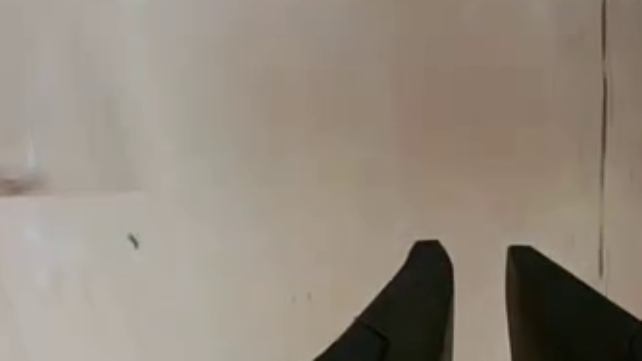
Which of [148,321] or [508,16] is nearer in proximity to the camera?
[508,16]

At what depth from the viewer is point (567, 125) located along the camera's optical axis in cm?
12.6

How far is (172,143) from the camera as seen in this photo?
0.145 meters

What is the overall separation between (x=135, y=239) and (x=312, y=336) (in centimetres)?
4.8

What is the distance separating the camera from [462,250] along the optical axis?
140 mm

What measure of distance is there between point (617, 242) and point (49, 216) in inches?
5.19

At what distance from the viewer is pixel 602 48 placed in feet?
0.392

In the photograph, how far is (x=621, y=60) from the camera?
0.392ft

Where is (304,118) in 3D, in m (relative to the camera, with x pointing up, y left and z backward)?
(0.014, 0.003, -0.137)

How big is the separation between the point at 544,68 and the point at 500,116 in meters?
0.014

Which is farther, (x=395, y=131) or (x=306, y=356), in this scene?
(x=306, y=356)

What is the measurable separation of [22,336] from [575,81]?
0.148 metres

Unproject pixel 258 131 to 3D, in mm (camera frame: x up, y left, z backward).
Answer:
(11, 13, -140)

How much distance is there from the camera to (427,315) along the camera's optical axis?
77 mm

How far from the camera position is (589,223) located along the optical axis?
132 mm

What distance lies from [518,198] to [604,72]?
33mm

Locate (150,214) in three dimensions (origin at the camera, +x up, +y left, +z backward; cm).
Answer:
(-0.8, 3.8, -15.2)

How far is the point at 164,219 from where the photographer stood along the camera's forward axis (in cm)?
15.2

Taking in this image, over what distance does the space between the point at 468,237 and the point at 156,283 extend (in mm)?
75

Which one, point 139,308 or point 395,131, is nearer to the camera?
point 395,131

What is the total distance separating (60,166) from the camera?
15.3 cm
